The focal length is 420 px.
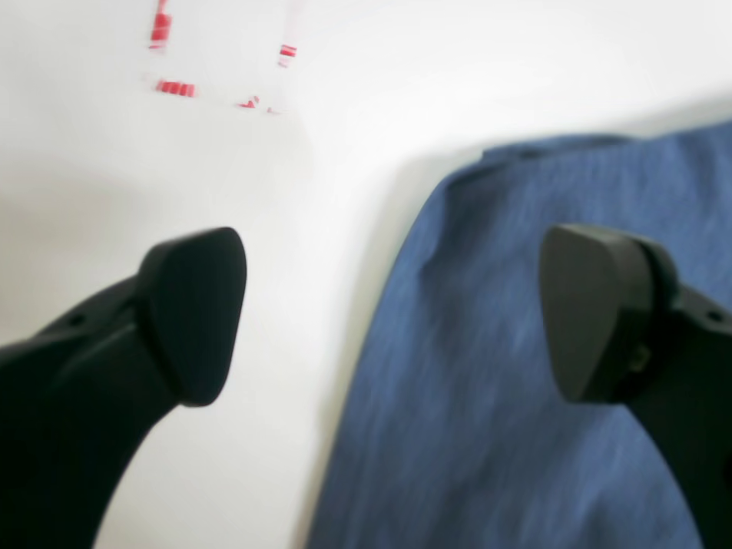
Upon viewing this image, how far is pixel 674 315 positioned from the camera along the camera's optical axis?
0.214 feet

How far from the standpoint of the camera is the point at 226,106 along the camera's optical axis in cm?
23.7

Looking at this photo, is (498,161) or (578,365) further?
(498,161)

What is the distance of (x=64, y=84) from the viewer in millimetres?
236

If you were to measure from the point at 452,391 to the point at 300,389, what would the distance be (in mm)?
80

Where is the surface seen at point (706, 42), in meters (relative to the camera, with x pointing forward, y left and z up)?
(0.224, -0.198, 0.136)

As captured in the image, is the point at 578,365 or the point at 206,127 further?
the point at 206,127

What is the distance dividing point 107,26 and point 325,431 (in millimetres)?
251

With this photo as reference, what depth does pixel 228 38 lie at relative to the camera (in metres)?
0.240

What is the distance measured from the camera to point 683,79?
0.734ft

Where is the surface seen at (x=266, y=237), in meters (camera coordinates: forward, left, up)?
(0.231, 0.053, 0.020)

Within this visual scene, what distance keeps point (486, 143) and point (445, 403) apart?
147 mm

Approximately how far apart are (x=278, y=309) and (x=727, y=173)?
0.837 feet

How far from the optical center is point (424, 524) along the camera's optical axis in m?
0.216

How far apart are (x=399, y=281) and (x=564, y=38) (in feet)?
0.554

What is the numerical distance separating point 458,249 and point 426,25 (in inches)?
5.09

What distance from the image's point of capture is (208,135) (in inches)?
9.27

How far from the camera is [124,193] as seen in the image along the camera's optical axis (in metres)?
0.229

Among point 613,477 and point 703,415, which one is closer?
point 703,415

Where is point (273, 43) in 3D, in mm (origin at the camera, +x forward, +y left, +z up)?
(239, 51, 129)

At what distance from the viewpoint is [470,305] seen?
0.736 feet
